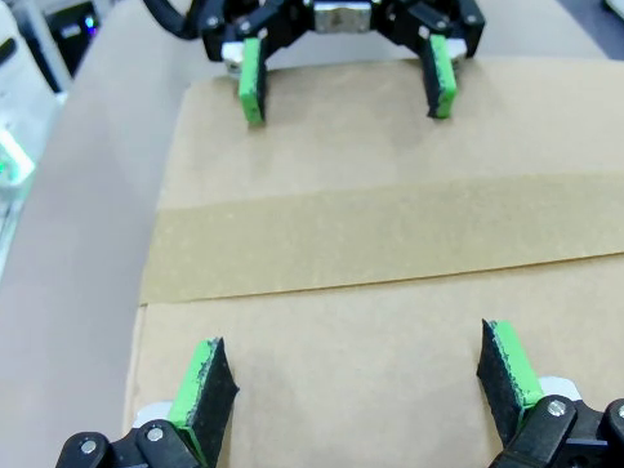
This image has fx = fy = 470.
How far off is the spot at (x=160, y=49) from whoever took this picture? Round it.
49 cm
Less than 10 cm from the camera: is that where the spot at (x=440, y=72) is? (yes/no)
no
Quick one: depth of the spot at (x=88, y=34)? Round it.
156 cm
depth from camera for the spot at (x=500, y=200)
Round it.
18 cm
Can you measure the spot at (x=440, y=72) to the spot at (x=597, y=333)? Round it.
13 cm
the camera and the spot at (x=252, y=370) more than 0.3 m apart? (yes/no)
no
